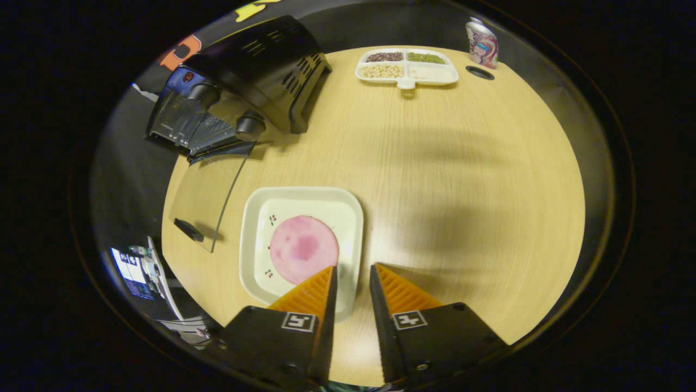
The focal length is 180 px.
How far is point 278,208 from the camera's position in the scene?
201mm

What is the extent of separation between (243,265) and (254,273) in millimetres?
19

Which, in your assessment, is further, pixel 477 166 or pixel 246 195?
pixel 246 195

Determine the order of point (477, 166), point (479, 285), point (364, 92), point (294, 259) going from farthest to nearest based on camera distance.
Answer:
point (364, 92) > point (294, 259) > point (477, 166) > point (479, 285)

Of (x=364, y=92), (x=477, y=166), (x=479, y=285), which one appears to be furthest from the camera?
(x=364, y=92)

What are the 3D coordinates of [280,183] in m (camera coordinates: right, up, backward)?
(-0.088, 0.023, -0.210)

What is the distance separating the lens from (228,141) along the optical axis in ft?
0.736

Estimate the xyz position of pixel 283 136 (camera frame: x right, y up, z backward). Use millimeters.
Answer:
(-84, 90, -195)

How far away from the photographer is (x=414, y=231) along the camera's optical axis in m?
0.147

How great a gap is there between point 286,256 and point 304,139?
16.9cm

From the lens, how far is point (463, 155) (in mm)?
147

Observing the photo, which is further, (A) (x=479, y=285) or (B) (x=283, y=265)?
(B) (x=283, y=265)

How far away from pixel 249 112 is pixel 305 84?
0.354ft

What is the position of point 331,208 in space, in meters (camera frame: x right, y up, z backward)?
(-0.019, -0.010, -0.179)

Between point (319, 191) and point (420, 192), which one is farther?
point (319, 191)

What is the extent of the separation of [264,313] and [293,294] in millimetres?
33

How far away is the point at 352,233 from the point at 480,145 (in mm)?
177

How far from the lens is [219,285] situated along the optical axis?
0.214 metres

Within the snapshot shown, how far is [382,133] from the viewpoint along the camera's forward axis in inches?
7.17

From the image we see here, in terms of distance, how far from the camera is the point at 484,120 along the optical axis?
145 millimetres

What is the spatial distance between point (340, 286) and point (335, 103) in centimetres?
26.4

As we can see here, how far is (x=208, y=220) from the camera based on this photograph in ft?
0.822

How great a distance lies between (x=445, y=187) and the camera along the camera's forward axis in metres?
0.147
